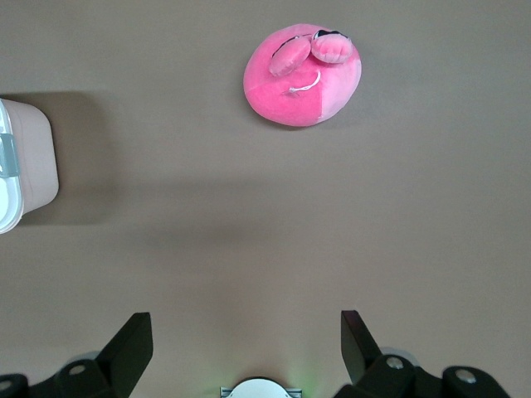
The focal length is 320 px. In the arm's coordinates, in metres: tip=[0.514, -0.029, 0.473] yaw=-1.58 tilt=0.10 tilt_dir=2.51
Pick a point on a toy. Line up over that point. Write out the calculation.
Toy: at (303, 72)
Where the gripper would land: (273, 183)
Error right in the image ≈ 0.047 m
Error up in the image ≈ 0.177 m
Image right, in the arm's axes = (cos(yaw), sin(yaw)) = (cos(-1.58), sin(-1.58)) = (-0.009, -1.000)
Image up, in the arm's axes = (-sin(yaw), cos(yaw)) = (1.000, -0.009)
Move = error right × image right + error up × image up = 0.047 × (-0.009, -1.000) + 0.177 × (1.000, -0.009) = (0.177, -0.049) m
New position = tip + move = (0.514, -0.029) + (0.177, -0.049) = (0.691, -0.078) m
Distance to move = √(0.177² + (-0.049)²) = 0.184 m
Lined up already (within 0.02 m)? 0.184 ≥ 0.02, so no
